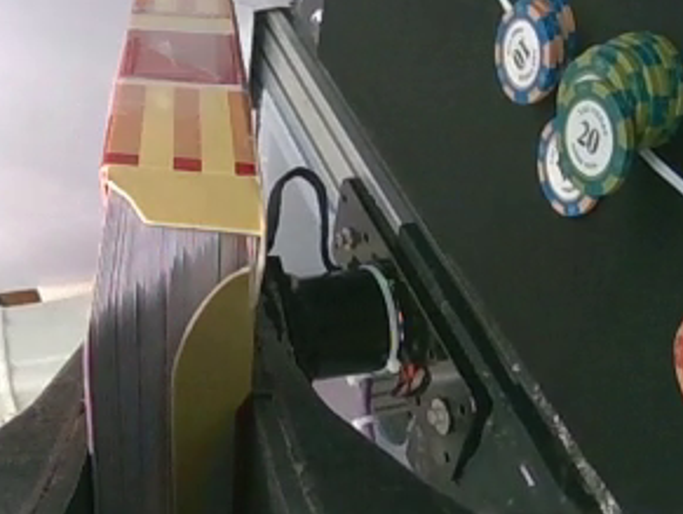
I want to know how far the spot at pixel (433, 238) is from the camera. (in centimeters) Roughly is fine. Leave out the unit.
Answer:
51
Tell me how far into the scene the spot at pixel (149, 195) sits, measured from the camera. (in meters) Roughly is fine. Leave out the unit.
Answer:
0.11
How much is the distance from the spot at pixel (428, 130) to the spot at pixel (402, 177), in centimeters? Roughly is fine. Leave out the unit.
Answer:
5
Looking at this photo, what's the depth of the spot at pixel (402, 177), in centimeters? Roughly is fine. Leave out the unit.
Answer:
54
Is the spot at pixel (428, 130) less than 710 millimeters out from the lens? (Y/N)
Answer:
Y
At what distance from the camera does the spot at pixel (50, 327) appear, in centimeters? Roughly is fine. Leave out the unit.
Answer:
47
